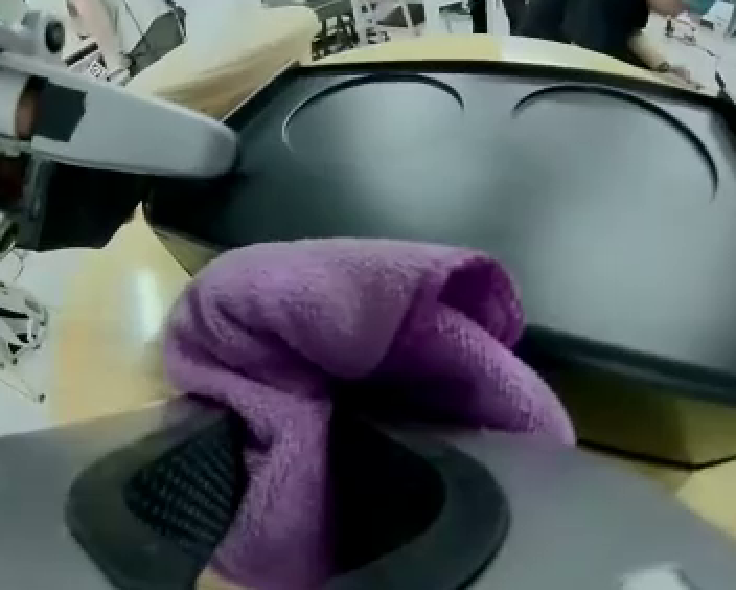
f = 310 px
**I need to know which of the spot at pixel (465, 101) and the spot at pixel (147, 162) is farther from the camera. Tell me briefly.**
The spot at pixel (465, 101) sits farther back.

**How much is the distance from the box at (519, 212) to the spot at pixel (88, 151)? Tell me briefly.**
About 14 cm, straight-line.

**If I'm looking through this camera, how far away is the box at (519, 212)? Tell me briefly.**
Estimated at 9 cm.

